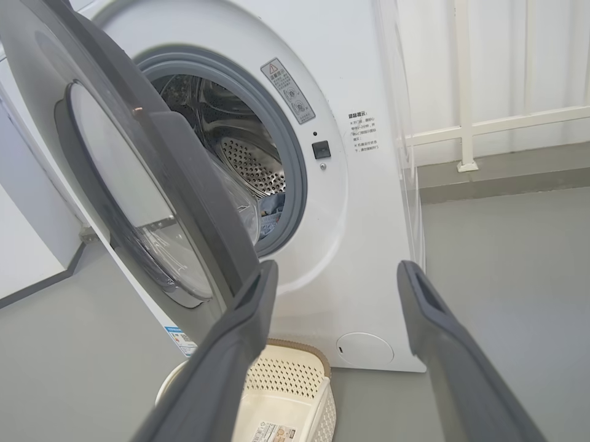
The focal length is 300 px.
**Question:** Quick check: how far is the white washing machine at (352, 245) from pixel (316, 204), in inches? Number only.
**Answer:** 3.0

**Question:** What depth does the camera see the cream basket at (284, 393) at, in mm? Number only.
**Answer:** 567

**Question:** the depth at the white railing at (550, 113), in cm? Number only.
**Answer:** 87.6

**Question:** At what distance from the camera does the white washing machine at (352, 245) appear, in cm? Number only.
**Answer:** 41.1

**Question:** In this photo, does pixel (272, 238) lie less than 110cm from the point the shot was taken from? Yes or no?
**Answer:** yes

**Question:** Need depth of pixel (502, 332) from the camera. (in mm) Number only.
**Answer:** 538

